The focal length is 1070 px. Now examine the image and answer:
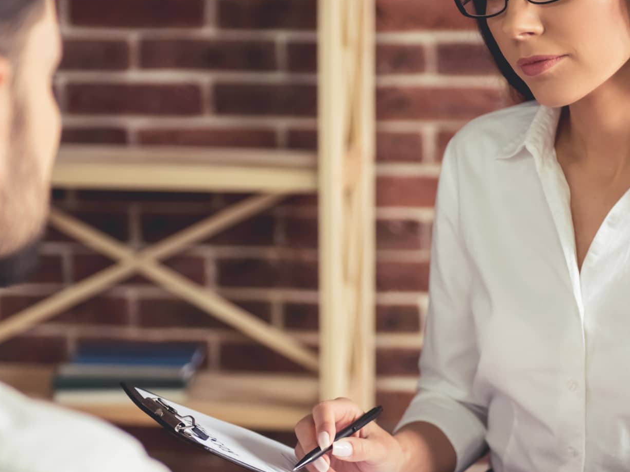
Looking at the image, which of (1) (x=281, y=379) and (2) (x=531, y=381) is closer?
(2) (x=531, y=381)

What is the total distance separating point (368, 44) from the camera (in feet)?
6.66

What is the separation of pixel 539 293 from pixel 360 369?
78 cm

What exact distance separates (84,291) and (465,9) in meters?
0.98

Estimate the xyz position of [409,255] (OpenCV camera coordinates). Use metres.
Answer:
(0.19, 0.04, 2.11)

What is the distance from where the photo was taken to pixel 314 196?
7.03 feet

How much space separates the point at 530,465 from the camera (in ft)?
4.39

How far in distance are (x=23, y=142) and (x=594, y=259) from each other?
797 mm

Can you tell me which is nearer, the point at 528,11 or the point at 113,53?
the point at 528,11

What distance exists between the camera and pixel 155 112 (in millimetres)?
2181

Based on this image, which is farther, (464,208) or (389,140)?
(389,140)

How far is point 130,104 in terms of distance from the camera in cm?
219

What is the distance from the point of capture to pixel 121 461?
54cm

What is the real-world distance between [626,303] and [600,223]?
4.7 inches

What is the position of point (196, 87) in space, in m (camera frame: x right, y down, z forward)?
(-0.23, -0.29, 2.15)

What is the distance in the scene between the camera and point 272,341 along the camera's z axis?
203 cm

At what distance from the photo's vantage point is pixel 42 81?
2.33ft

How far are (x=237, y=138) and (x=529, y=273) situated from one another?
94 cm

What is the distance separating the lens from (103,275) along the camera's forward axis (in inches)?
82.7

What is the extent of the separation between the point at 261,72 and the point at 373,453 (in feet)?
3.51

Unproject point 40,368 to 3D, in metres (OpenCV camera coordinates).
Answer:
(-0.56, 0.27, 2.27)
